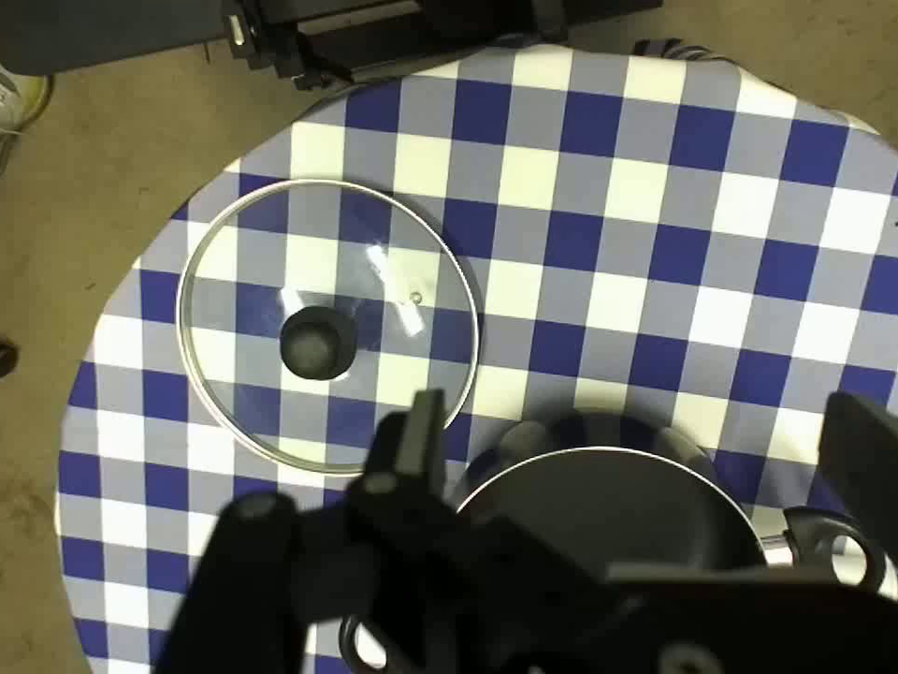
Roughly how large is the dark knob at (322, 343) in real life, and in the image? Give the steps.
True size ≈ 5.5 cm
Edge pixels: (280, 343), (355, 343)
Apparent size = 355 - 280 = 75 px
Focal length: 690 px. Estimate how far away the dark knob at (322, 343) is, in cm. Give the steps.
Depth = focal length * true size / apparent size = 690 * 5.5 / 75 = 50.6 cm
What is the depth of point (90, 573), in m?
0.645
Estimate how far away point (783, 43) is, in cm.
112.3
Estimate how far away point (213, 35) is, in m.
0.501
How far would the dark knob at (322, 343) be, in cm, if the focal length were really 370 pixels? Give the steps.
Depth = focal length * true size / apparent size = 370 * 5.5 / 75 = 27.1 cm
